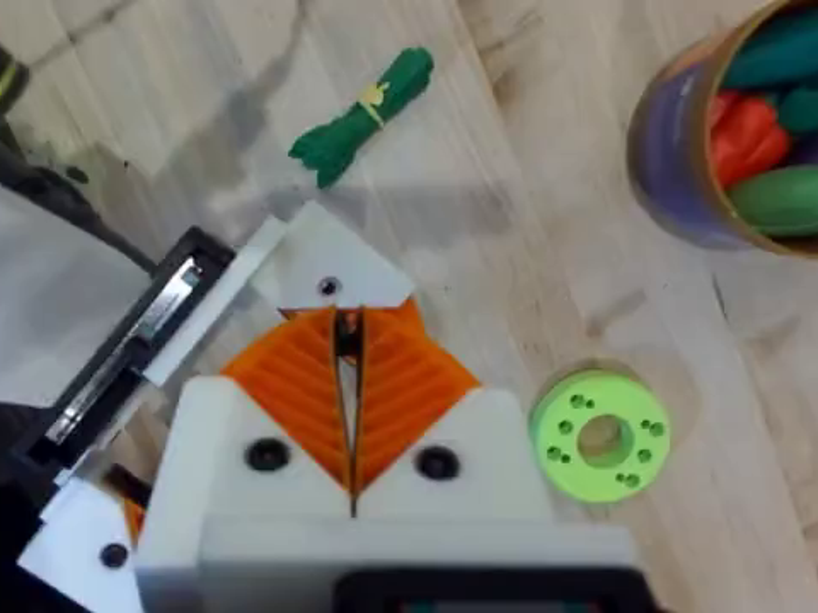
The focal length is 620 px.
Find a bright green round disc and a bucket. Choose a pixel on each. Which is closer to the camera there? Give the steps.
Bright green round disc: pixel (599, 470), depth ≈ 41.3 cm
Bucket: pixel (687, 203), depth ≈ 34.2 cm
Compare the depths: 34.2 < 41.3
Answer: bucket
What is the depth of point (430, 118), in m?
0.396
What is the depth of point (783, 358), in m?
0.424
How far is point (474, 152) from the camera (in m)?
0.399
